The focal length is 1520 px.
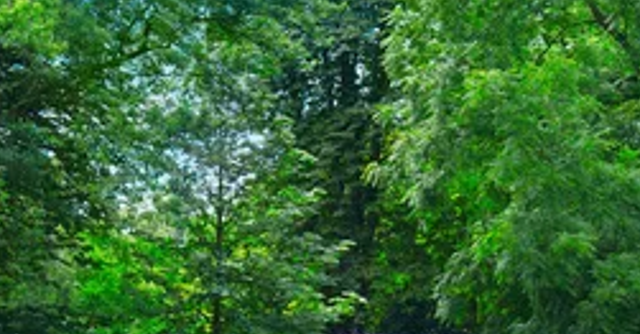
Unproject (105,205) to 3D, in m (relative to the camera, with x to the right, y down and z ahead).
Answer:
(-3.50, 0.63, 24.68)

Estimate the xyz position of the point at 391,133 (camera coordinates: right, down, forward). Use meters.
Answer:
(1.34, -0.63, 28.86)

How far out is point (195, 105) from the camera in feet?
80.1

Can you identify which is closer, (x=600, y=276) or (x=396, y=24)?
(x=600, y=276)

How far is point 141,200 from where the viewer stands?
24734 mm

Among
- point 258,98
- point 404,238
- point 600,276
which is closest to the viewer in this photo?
point 600,276

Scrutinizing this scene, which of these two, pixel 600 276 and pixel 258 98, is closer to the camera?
pixel 600 276

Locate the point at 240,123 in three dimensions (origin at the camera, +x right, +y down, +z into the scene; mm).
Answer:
(-1279, -701, 24507)

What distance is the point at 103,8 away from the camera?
23837 mm

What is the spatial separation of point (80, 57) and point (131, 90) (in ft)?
4.02

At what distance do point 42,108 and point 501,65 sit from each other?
7522 mm

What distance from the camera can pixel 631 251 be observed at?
863 inches

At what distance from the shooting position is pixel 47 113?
25607 millimetres

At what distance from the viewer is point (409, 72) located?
87.1 ft

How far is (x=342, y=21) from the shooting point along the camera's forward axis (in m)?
32.1

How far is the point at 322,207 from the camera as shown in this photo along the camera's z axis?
3188 centimetres

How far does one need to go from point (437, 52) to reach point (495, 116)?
168 inches

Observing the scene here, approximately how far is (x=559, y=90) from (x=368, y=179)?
6.32 m

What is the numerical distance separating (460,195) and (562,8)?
11.4ft

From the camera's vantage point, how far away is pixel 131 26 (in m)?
24.9

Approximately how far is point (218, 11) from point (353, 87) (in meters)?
7.90

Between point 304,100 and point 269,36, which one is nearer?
point 269,36

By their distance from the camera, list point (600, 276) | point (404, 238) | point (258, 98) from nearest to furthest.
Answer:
point (600, 276)
point (258, 98)
point (404, 238)
